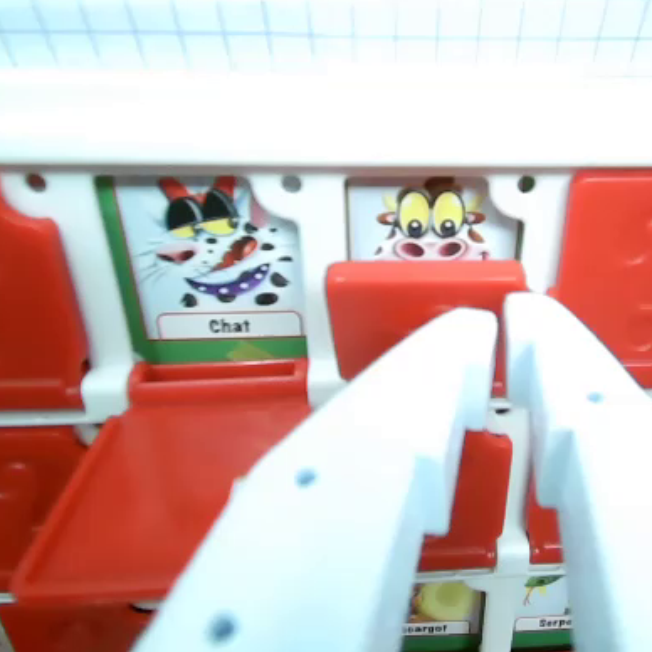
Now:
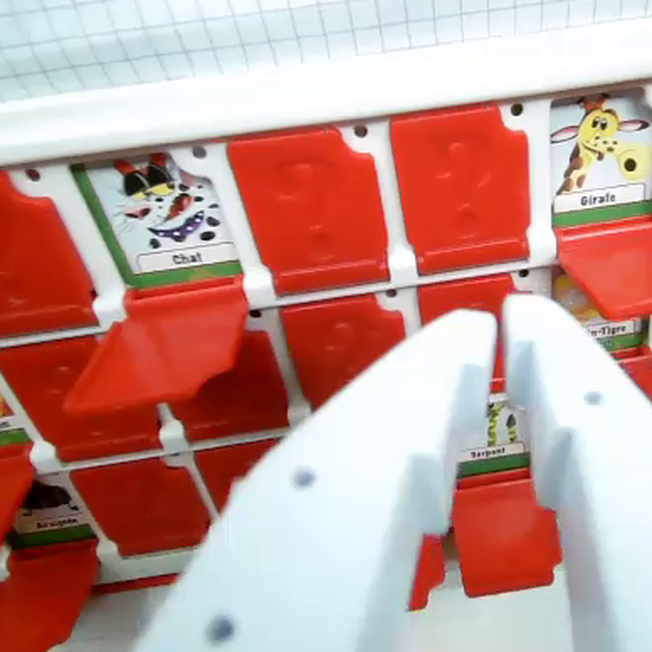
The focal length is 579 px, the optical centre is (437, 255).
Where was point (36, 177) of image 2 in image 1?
[40, 186]
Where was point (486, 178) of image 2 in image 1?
out of view
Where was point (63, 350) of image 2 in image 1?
[21, 439]
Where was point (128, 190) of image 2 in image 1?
[170, 222]
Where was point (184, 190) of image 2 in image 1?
[249, 232]
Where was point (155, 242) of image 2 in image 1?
[190, 299]
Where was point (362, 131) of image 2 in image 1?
[527, 184]
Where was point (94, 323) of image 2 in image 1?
[79, 409]
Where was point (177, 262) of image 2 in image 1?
[214, 331]
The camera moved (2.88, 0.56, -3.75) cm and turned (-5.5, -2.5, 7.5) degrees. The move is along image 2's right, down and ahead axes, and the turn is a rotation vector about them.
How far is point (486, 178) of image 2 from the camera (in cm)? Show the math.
Match in image 1: out of view, so can't triangulate
Estimated depth ≈ 12.0 cm
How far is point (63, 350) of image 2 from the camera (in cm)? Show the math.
Match in image 1: (21, 439)
Lens distortion: small
Without the rotation = (21, 439) rotated by (5.5, 2.5, -7.5) degrees = (91, 423)
Shift in y = 423 - 350 = 73 px
Pixels from centre = 423 - 255 = 168 px
Depth = (focal length · move down - pixels from centre · move ahead) / shift = (579 · 0.56 - 168 · (-3.75)) / 73 = (324.24 - (-630)) / 73 = 954.24 / 73 = 13.1 cm
